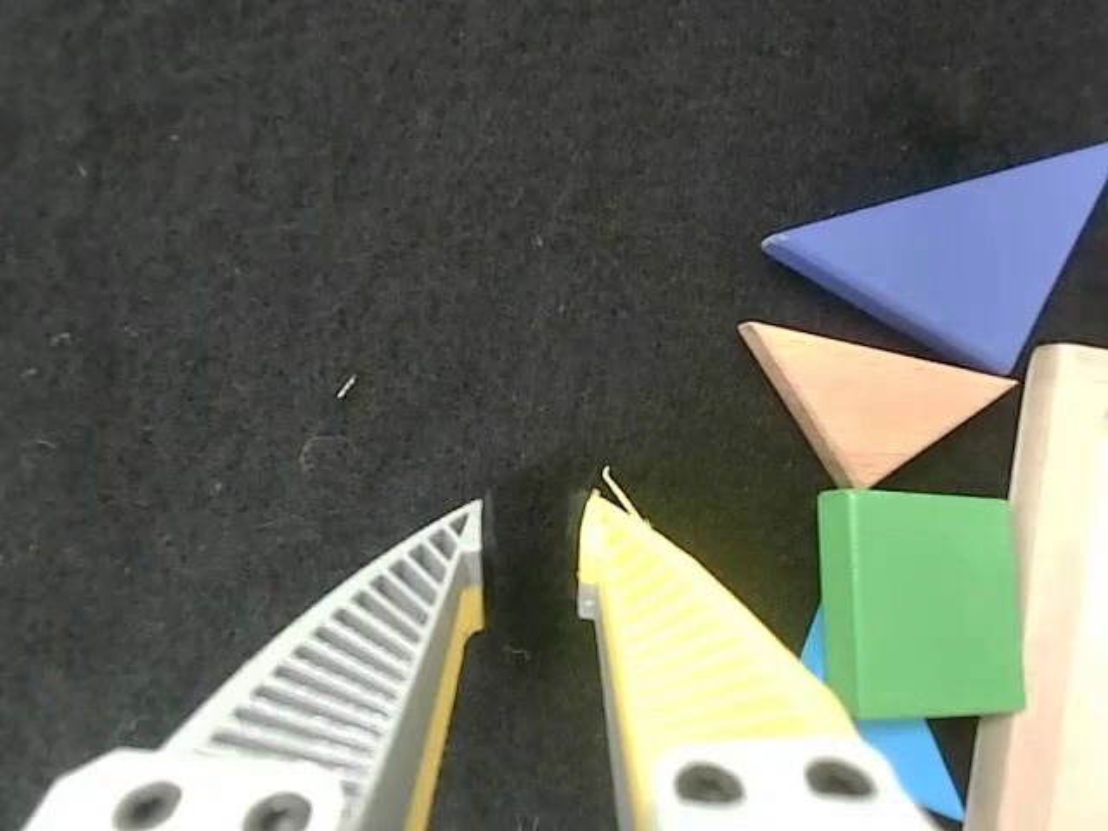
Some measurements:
Tell me the distance from the viewpoint to the tan triangle seen at column 866, row 400.
about 13.3 cm
Tell me if the green square seen at column 918, row 598 would slide into a 6 cm opening without touching the sides.
yes
Need depth of the green square seen at column 918, row 598 from the camera.
about 12.9 cm
how far the dark blue triangle seen at column 954, row 262 from the green square seen at column 918, row 598
about 5.8 cm
